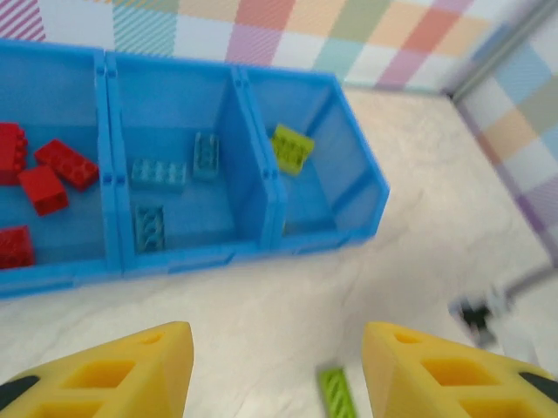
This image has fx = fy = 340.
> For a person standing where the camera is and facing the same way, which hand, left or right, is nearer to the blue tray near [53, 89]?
left
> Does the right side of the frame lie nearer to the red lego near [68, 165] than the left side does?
no
